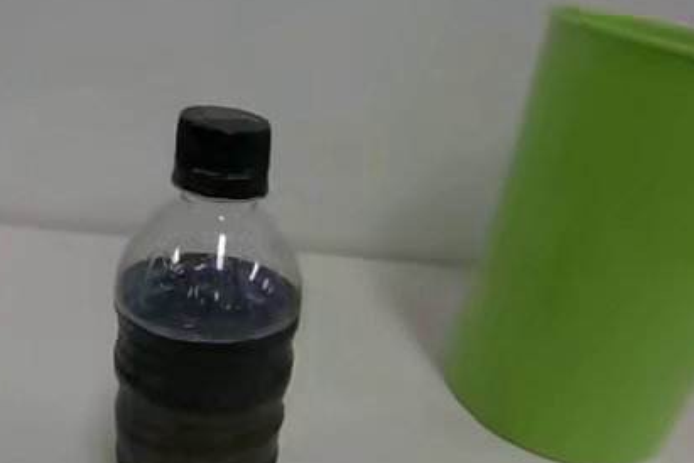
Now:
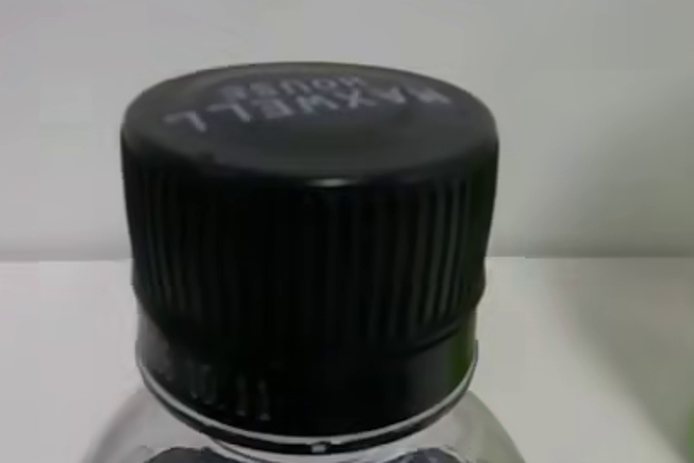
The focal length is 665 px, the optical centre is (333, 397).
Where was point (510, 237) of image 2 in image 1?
[358, 243]
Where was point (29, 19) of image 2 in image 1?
[35, 58]
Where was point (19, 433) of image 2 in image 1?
[14, 326]
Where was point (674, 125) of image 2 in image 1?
[464, 178]
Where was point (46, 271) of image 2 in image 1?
[21, 234]
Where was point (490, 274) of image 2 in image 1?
[342, 266]
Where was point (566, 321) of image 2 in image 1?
[388, 298]
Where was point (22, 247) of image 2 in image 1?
[2, 216]
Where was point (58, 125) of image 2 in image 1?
[44, 131]
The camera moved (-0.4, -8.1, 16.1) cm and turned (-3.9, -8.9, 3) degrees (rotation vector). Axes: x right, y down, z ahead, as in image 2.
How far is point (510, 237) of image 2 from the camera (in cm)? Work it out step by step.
Match in image 1: (358, 243)
Lens distortion: small
Without the rotation = (358, 243) rotated by (3.9, 8.9, -3) degrees = (455, 187)
Disparity in x = 455 - 510 = -55 px
Pixels from centre = 455 - 333 = 122 px
Depth = (focal length · move right - pixels from centre · move ahead) / disparity = (665 · (-0.4) - 122 · 16.1) / (-55) = (-266 - 1964.2) / (-55) = -2230.2 / (-55) = 40.5 cm
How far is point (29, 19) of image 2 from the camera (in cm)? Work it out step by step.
Match in image 1: (35, 58)
Lens distortion: small
Without the rotation = (35, 58) rotated by (3.9, 8.9, -3) degrees = (126, 34)
Disparity in x = 126 - 29 = 97 px
Pixels from centre = 126 - 333 = -207 px
Depth = (focal length · move right - pixels from centre · move ahead) / disparity = (665 · (-0.4) - (-207) · 16.1) / 97 = (-266 - (-3332.7)) / 97 = 3066.7 / 97 = 31.6 cm
